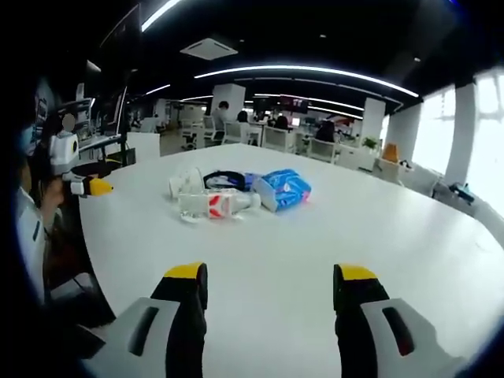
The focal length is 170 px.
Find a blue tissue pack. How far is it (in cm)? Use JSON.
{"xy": [282, 189], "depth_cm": 42.1}
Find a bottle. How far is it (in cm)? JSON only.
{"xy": [209, 204], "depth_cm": 32.6}
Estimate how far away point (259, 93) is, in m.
5.23
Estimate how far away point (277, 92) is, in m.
5.14
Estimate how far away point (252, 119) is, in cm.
389.1
